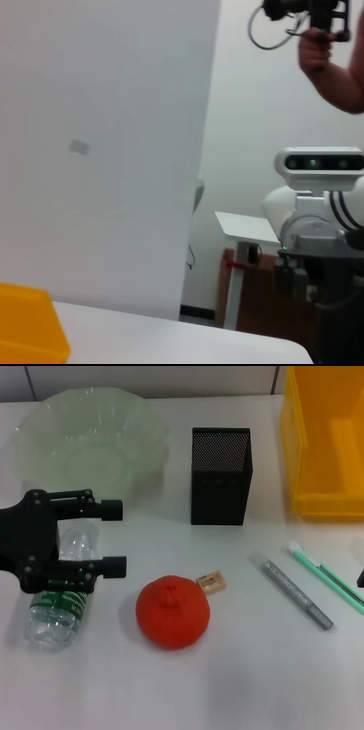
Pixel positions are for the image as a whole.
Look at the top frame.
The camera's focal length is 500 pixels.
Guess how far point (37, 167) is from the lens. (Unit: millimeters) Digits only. 814
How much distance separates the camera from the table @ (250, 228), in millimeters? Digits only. 2208
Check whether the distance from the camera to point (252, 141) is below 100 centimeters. nope
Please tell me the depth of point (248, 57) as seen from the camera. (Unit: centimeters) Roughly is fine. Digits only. 272
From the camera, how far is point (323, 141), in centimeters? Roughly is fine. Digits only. 283
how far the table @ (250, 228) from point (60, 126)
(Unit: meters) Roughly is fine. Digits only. 1.51
